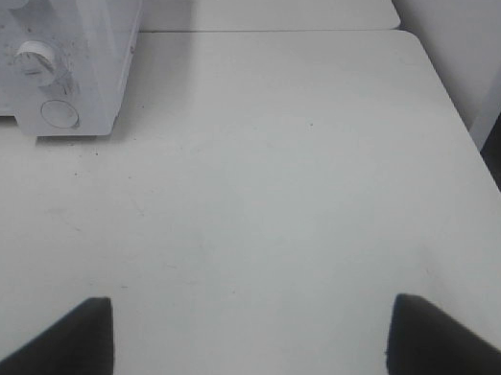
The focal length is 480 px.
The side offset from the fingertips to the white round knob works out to 18.3 cm left.
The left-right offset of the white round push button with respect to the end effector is 18.5 cm left.
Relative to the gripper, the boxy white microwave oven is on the left.
